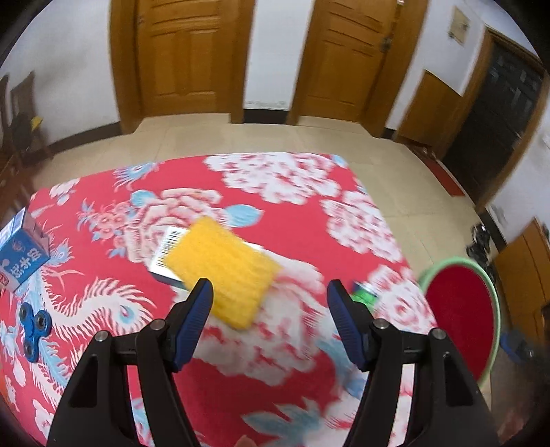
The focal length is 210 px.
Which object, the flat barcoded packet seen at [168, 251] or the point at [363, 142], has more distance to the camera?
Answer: the point at [363, 142]
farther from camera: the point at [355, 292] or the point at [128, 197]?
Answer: the point at [128, 197]
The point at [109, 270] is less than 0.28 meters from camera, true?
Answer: yep
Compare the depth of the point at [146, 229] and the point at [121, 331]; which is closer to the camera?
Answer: the point at [121, 331]
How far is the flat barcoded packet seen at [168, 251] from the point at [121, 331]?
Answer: approx. 0.089 meters
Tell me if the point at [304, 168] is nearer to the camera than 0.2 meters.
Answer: nope
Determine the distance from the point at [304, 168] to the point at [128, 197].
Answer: approx. 0.243 meters
